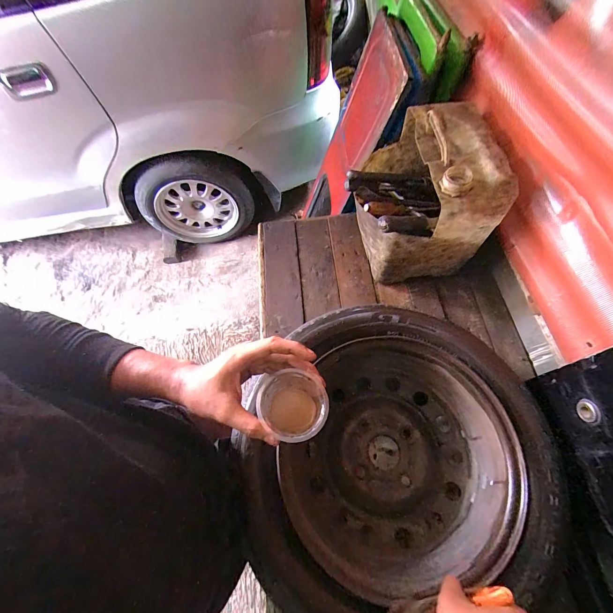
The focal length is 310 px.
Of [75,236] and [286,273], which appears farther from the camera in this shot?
[75,236]

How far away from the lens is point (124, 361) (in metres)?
0.35

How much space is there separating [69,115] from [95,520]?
1.35 m

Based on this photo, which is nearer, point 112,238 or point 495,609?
point 495,609

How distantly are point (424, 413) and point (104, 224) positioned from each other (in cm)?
170.1

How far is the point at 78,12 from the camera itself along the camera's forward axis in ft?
2.67

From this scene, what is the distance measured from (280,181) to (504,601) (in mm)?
1604

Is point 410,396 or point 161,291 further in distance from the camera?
point 161,291

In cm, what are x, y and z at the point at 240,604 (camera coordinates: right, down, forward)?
(-22.4, 100.8, 106.0)

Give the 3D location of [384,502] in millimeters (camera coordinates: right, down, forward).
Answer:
(140, 352, 565)

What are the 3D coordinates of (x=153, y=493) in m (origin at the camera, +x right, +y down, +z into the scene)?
(-0.223, 0.273, 0.458)

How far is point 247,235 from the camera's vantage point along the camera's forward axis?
70.98 inches

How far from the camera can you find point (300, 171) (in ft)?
5.06

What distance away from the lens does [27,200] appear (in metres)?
1.43

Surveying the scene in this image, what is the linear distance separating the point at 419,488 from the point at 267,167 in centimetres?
139.2

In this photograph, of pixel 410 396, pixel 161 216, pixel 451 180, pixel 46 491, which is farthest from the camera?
pixel 161 216

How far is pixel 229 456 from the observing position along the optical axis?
49.5 cm

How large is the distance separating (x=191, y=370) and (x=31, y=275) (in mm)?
1890

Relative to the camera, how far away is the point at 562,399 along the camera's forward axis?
0.52 metres

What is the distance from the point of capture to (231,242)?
1791mm

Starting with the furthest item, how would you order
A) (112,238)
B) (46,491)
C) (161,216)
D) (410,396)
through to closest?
(112,238)
(161,216)
(410,396)
(46,491)

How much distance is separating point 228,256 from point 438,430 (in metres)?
1.42

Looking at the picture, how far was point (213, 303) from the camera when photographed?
1.69 m
